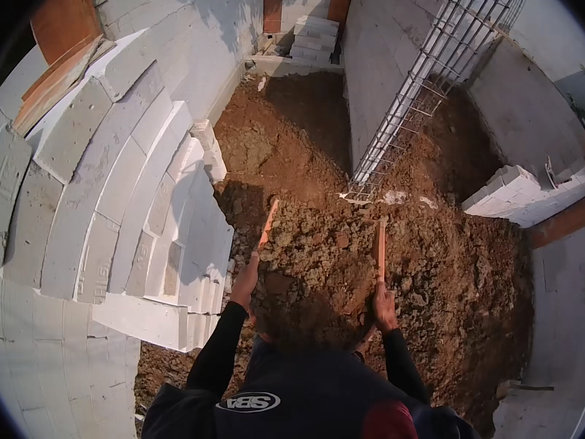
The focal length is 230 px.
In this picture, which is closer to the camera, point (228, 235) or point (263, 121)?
point (228, 235)

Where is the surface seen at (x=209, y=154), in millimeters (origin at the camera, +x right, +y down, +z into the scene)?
(-510, -402, 1268)

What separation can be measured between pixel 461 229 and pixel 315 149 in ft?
4.494

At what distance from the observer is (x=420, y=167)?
1.702 meters

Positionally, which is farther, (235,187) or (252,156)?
(252,156)

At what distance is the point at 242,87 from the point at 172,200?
2032 millimetres

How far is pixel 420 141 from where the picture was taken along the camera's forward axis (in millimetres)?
1792

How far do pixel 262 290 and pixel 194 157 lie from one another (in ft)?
1.736

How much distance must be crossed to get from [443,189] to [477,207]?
37.6 cm

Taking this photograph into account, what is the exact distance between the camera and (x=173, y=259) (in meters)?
0.716

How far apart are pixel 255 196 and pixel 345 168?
727mm

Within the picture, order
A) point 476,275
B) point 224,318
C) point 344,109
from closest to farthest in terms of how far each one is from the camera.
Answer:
point 224,318 < point 476,275 < point 344,109

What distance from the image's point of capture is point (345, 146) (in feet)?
5.844

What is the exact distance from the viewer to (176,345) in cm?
72.0

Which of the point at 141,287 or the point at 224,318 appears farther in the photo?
the point at 141,287

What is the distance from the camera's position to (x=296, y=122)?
71.48 inches

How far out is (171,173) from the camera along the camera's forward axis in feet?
2.097

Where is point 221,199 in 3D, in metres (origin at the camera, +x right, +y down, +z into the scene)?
(-0.516, -0.149, 1.573)

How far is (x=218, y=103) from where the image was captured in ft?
6.125

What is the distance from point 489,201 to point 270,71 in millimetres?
2512

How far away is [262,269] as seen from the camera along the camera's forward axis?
1.871 ft

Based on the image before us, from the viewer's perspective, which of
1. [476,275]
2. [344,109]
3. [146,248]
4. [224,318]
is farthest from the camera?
[344,109]

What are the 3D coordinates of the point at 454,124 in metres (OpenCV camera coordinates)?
(1.828, -1.122, 1.907)
